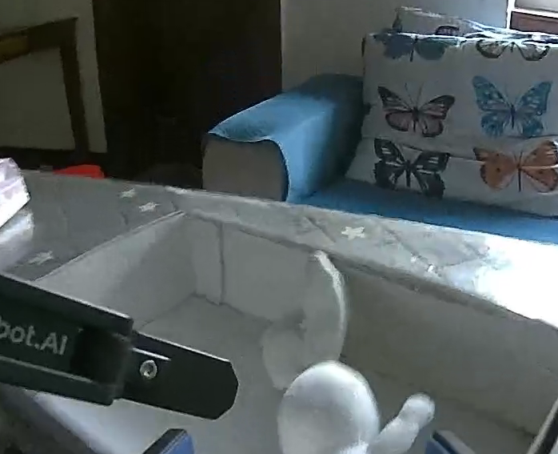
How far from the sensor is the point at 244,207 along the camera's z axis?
0.604 meters

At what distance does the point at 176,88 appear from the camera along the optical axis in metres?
2.547

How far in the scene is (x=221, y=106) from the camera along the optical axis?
245.3 centimetres

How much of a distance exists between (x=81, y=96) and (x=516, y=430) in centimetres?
255.9

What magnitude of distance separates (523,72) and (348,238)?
3.756 feet

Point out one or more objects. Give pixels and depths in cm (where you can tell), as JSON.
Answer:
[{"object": "rabbit", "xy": [338, 447], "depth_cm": 24.5}, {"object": "box", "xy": [556, 382]}]

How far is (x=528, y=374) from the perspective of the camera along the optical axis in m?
0.283

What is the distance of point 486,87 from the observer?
57.82 inches

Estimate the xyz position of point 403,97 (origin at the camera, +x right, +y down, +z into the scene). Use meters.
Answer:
(0.334, -0.359, 1.576)

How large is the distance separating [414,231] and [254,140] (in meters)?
0.806

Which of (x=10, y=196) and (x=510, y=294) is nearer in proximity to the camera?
(x=510, y=294)

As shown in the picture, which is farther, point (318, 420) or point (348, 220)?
point (348, 220)

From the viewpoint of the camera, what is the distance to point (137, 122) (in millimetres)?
2619

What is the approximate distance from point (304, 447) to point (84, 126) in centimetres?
257.7

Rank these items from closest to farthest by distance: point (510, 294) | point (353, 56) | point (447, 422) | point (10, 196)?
point (447, 422)
point (510, 294)
point (10, 196)
point (353, 56)

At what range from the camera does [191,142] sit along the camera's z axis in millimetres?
2581

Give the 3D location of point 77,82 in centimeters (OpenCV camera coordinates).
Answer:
(-89.9, -66.0, 250.0)

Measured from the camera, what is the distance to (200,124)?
2.532 meters
